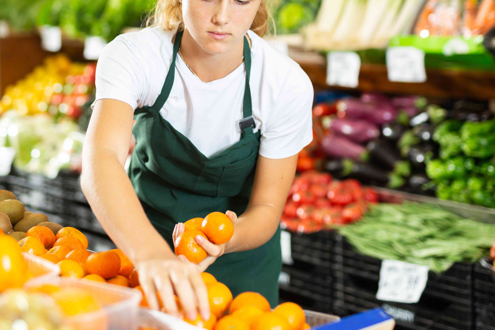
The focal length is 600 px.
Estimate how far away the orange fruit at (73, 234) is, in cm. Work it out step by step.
Endpoints: (55, 234), (88, 243)
Physical span ≈ 8.8 cm
Span in the image = sqrt((88 - 55)^2 + (243 - 234)^2) = 34 px
Depth = focal length * physical span / span in the image = 600 * 8.8 / 34 = 155.3 cm
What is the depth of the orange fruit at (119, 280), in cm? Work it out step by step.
Endpoints: (106, 279), (130, 284)
Physical span ≈ 5.4 cm
Span in the image = sqrt((130 - 106)^2 + (284 - 279)^2) = 25 px
Depth = focal length * physical span / span in the image = 600 * 5.4 / 25 = 129.6 cm
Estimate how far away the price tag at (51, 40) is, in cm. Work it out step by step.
Endpoints: (50, 25), (50, 51)
Physical span ≈ 19.5 cm
Span in the image = 51 - 25 = 26 px
Depth = focal length * physical span / span in the image = 600 * 19.5 / 26 = 450.0 cm
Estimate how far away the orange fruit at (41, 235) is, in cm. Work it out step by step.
Endpoints: (29, 229), (53, 243)
Physical span ≈ 7.3 cm
Span in the image = sqrt((53 - 29)^2 + (243 - 229)^2) = 28 px
Depth = focal length * physical span / span in the image = 600 * 7.3 / 28 = 156.4 cm
